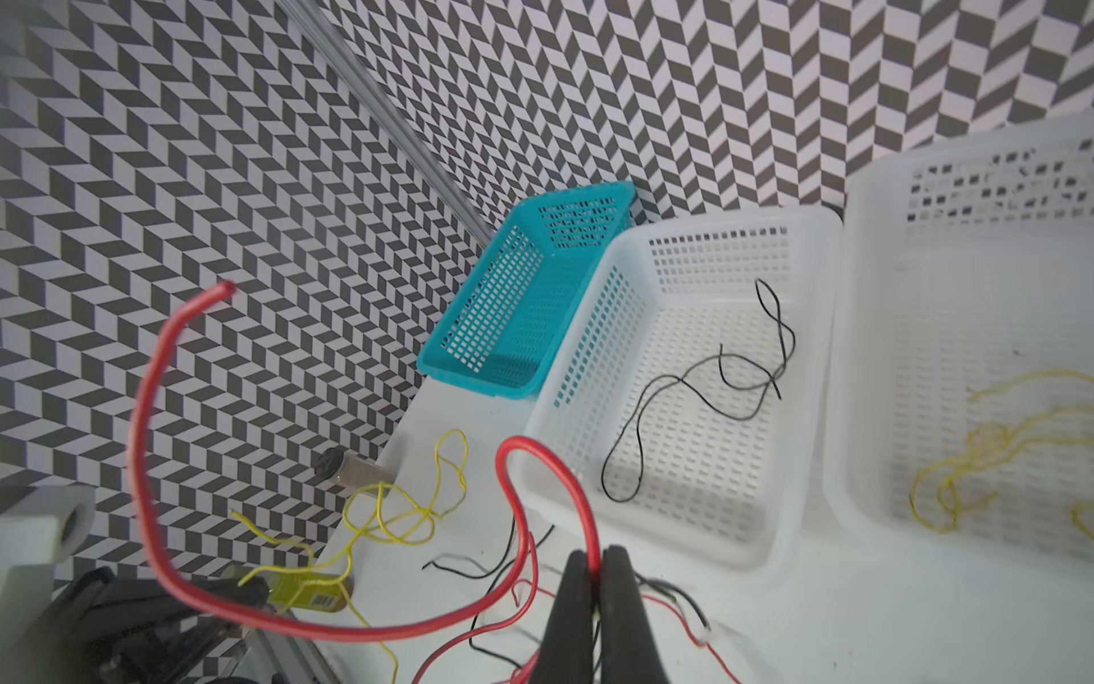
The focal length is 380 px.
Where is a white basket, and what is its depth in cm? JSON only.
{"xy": [670, 302], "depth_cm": 54.6}
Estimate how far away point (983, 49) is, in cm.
30.5
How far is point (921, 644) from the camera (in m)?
0.267
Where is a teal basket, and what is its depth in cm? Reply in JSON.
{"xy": [496, 340], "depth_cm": 69.4}
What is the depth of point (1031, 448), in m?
0.289
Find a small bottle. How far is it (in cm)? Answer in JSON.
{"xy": [343, 466], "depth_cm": 56.6}
